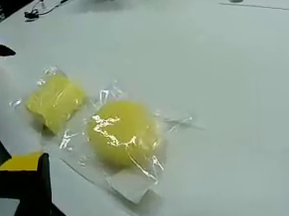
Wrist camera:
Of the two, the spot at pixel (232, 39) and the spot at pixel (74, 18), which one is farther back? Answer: The spot at pixel (74, 18)
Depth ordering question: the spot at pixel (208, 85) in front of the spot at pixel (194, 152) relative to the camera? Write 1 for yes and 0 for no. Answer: 0
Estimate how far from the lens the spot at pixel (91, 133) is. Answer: 0.245 m
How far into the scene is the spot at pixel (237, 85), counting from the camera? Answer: 0.277 m
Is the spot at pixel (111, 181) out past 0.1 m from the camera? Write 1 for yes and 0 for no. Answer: 1
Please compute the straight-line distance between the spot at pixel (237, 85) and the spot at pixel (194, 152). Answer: 0.122 m
